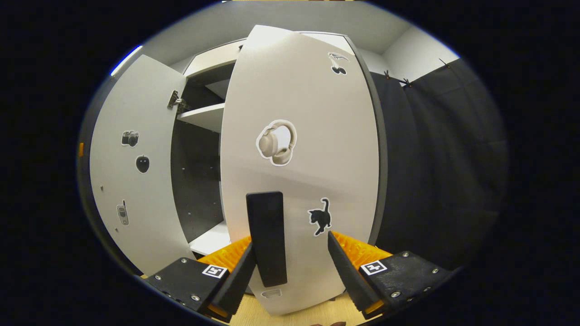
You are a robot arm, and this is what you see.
Which has the larger depth value, the spot at pixel 296,71 or the spot at pixel 191,185? Tell me briefly. -> The spot at pixel 191,185 is the farther one.
Which has the larger distance to the camera, the spot at pixel 245,171 or the spot at pixel 384,126? Tell me briefly. -> The spot at pixel 384,126 lies farther out.
the camera and the spot at pixel 265,67 less than 33 cm apart? Reply YES or NO. -> YES
how far is the spot at pixel 245,171 from the spot at pixel 330,106 in real life
Tell me briefly. -> I'd say 18.2 cm.
I'm wondering how far the spot at pixel 296,71 is from the spot at pixel 328,155. Tell me briefly. -> That's roughly 18.2 cm.
